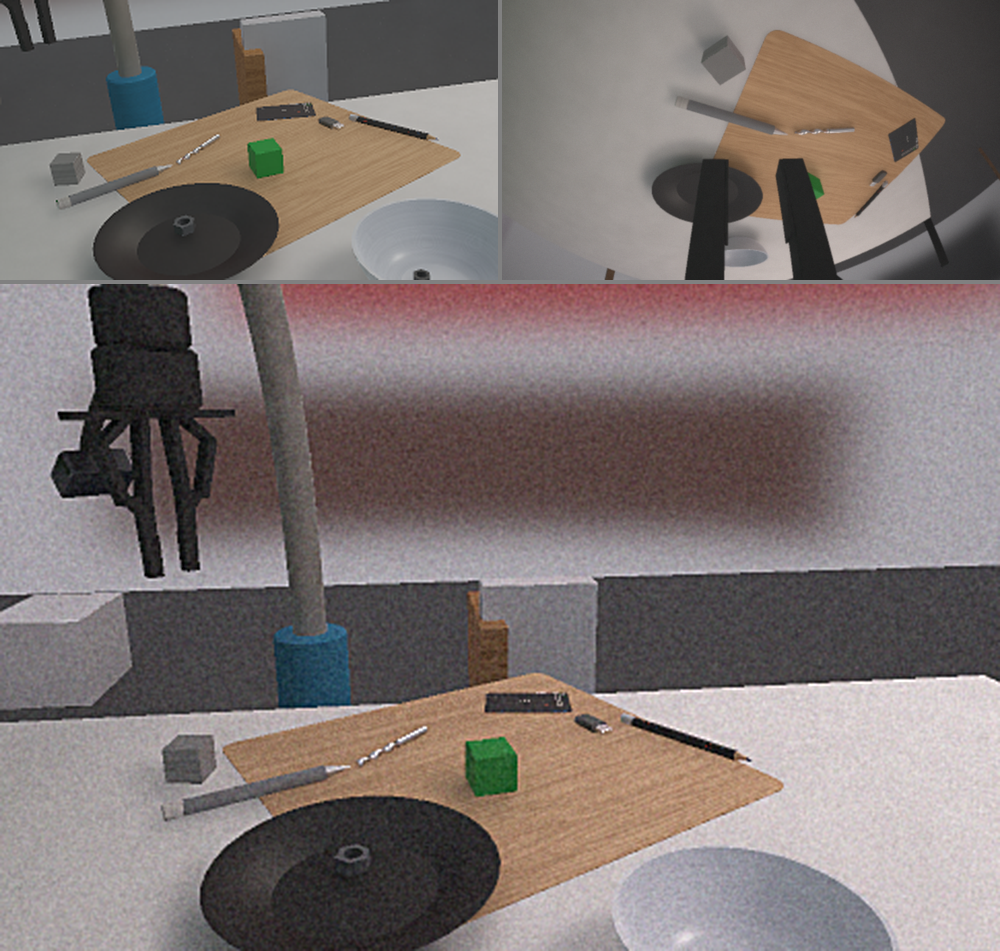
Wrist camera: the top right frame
> tool tip to the marker at (727, 116), distance please
A rough figure will do. Write numbers in words.
One hundred seventy-seven millimetres.
> Exercise: find the lateral displacement from the fingertips to the plate at (684, 189). A rough figure will do. Write numbers in words.
Eighty-two millimetres left.
> Tell me if the USB stick is further right than the fingers. Return a boolean.
True
> How far does the hand need to go straight ahead to be even with the USB stick? A rough figure will do. Write numbers in words.
One hundred fifty-nine millimetres.
> Advance the TCP 88 millimetres along its approach direction: would it remain short of the card? Return a boolean.
True
> How far off is the drill bit from the hand's fingertips? A rough figure will do. Write numbers in words.
Two hundred thirty millimetres.
> can u tell if the pencil at (871, 198) is left or right of gripper
Right.
